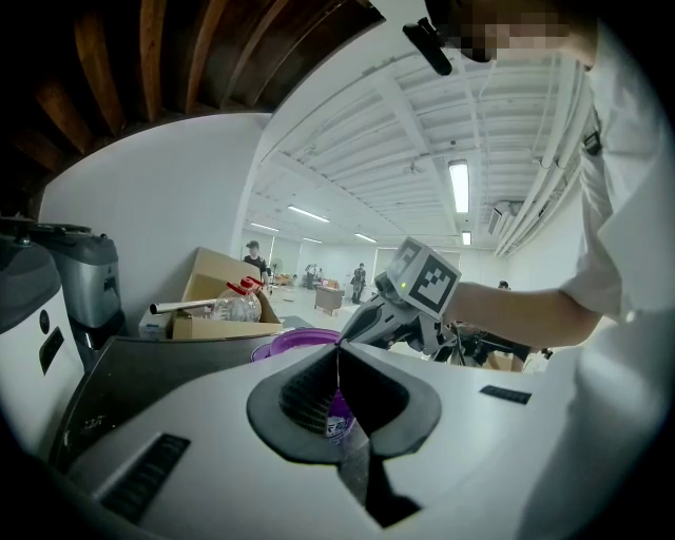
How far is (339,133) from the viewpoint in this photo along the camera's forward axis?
1.506m

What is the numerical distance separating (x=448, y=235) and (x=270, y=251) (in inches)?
215.44

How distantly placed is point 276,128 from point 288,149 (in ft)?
2.284

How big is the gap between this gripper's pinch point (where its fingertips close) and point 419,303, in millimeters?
96

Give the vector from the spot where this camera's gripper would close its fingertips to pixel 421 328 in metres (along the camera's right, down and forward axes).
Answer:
(0.091, 0.019, 0.058)

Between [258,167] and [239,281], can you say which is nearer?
[239,281]

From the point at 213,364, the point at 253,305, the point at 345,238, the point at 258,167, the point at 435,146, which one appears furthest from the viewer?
the point at 345,238

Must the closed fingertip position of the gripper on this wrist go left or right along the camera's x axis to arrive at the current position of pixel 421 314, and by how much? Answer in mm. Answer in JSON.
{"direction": "right", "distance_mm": 86}

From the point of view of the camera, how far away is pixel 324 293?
4630 millimetres

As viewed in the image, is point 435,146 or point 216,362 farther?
point 435,146

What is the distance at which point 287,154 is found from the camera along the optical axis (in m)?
1.963

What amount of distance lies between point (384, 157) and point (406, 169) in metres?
0.493

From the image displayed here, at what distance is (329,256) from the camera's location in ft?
15.633

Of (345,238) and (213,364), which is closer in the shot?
(213,364)

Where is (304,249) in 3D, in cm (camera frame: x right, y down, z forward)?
(-106.1, -57.8, 511.5)

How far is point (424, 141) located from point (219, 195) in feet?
6.190

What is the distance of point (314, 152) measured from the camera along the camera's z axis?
1892 mm

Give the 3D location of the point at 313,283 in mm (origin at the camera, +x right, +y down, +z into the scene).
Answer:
(-719, 500, 4912)

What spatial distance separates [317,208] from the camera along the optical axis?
3.907m

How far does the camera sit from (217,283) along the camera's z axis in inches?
39.71

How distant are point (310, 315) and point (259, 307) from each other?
3455 millimetres

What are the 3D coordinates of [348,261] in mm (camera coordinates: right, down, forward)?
(332, -174, 4511)

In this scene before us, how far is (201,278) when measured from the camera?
3.022 feet

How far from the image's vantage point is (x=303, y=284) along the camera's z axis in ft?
16.794

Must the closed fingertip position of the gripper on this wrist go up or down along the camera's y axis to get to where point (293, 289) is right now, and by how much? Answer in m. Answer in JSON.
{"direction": "down", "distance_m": 0.723}

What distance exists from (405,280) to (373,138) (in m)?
2.047

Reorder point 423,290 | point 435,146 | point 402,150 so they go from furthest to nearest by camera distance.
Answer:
1. point 402,150
2. point 435,146
3. point 423,290
